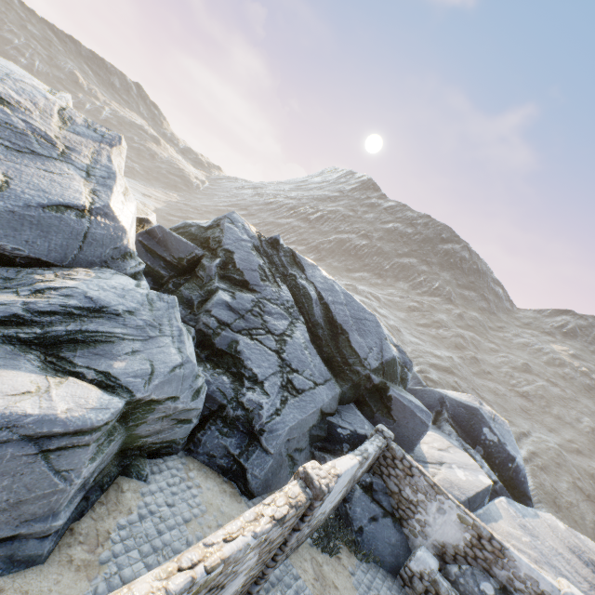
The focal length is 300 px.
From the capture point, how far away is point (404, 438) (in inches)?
525

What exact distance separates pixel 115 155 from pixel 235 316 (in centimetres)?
912

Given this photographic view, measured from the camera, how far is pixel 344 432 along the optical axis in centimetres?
1234

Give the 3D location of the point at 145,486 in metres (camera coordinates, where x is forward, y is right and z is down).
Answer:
(7.48, -3.82, 4.75)

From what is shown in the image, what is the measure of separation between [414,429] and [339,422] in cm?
366

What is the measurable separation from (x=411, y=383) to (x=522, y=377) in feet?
145

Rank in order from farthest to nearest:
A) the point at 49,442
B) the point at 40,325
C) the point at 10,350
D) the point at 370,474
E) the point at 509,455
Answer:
1. the point at 509,455
2. the point at 370,474
3. the point at 40,325
4. the point at 10,350
5. the point at 49,442

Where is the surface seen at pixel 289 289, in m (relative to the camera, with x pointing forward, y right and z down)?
(15.05, -0.40, -0.40)

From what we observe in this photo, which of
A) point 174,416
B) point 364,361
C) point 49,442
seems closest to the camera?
point 49,442

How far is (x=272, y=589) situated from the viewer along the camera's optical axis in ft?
23.1

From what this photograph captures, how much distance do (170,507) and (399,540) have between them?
7912mm

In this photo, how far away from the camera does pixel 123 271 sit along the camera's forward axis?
10555mm

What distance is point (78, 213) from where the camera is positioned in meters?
9.11

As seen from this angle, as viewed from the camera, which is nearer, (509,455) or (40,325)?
(40,325)

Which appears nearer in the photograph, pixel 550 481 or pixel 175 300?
pixel 175 300

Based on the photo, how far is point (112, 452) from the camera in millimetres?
6680

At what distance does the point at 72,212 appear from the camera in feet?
29.4

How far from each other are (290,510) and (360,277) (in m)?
72.8

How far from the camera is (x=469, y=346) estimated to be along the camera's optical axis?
56344 millimetres

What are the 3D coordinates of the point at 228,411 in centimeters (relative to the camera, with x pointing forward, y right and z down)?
(961, -224, 368)

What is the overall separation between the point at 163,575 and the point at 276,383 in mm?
7100

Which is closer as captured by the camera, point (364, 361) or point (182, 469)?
point (182, 469)

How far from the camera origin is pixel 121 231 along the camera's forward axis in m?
10.4
